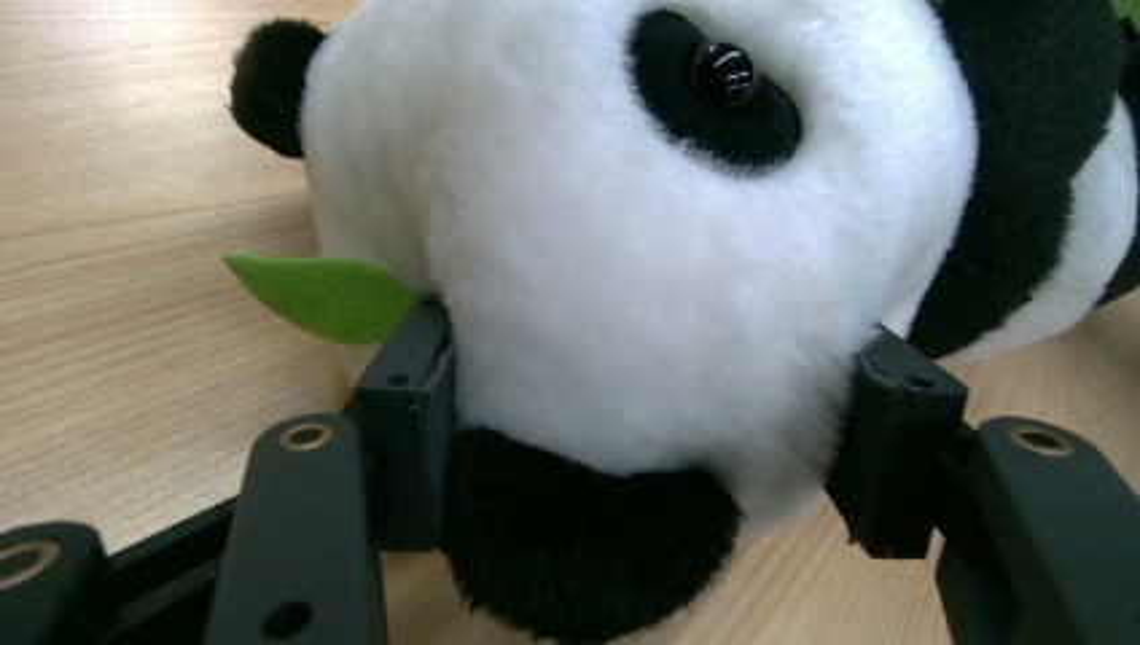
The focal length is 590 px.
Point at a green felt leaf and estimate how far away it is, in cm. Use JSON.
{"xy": [323, 294], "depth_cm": 9.9}
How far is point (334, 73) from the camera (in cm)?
10.6
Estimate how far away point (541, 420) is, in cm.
9.3
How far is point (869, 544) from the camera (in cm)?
7.7
